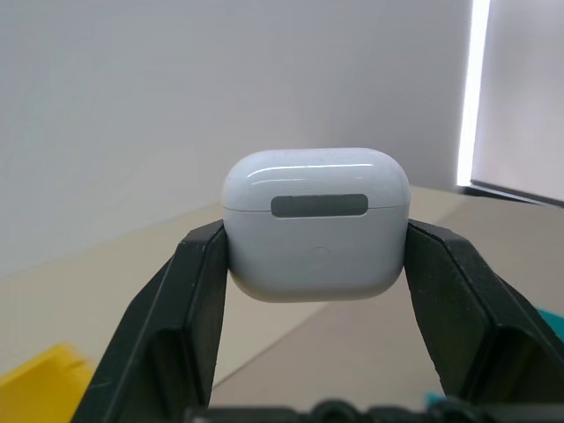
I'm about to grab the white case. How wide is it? around 4.7 centimeters
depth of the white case around 8.8 centimeters
